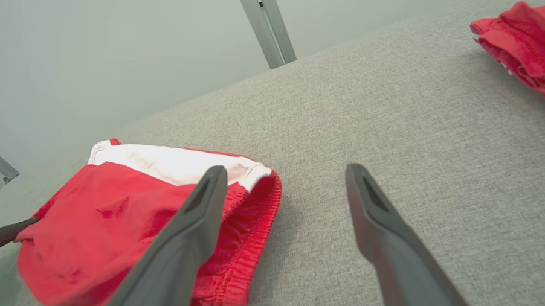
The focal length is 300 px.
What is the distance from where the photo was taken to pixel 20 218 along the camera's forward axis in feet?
1.243

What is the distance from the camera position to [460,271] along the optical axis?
14.8cm

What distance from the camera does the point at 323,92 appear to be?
313mm

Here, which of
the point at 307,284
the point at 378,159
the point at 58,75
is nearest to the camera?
the point at 307,284

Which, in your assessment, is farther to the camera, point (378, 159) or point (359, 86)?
point (359, 86)

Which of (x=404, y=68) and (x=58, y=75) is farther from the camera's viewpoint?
(x=58, y=75)

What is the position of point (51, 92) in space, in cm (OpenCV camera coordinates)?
(-59.0, -16.3, 77.8)

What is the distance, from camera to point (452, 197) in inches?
6.94

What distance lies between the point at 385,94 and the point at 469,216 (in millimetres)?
138

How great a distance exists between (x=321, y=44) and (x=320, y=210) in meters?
0.568

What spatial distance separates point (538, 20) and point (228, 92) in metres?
0.336

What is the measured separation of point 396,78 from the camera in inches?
11.14

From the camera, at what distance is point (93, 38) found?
2.270ft

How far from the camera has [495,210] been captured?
163mm

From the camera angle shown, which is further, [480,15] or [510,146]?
[480,15]

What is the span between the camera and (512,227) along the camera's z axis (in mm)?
153

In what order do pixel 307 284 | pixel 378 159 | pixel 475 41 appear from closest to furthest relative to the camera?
pixel 307 284 < pixel 378 159 < pixel 475 41

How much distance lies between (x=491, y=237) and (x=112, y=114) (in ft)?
2.916

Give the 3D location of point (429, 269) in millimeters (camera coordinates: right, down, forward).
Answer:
(35, 26, 67)

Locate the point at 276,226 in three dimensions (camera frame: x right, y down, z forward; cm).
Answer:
(0.2, 5.1, 20.6)

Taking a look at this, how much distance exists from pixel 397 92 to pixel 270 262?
186 millimetres

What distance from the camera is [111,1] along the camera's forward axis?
2.104ft
